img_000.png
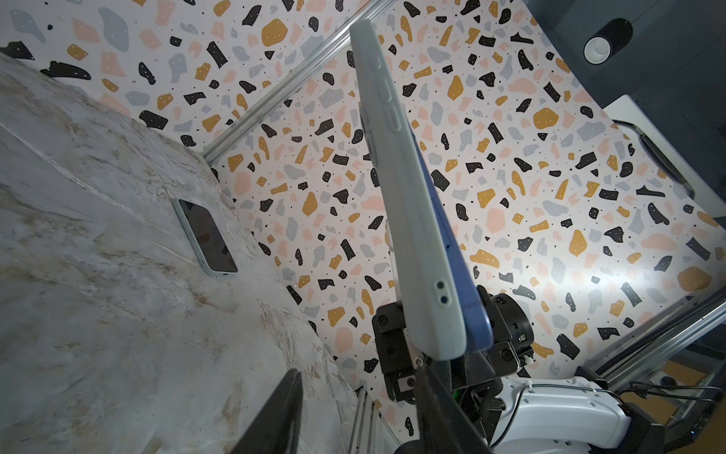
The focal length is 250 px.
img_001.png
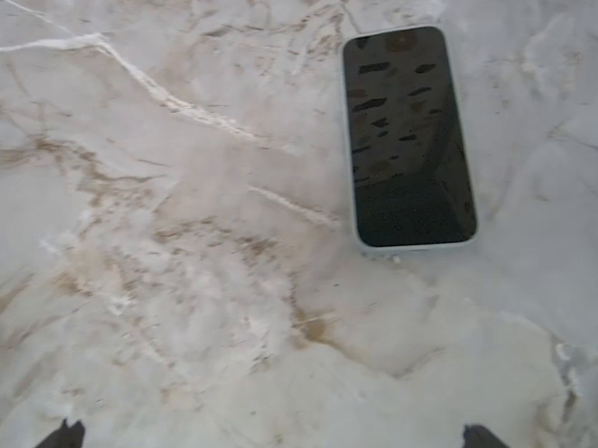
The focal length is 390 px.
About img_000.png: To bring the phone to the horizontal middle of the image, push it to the right.
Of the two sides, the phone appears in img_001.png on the right.
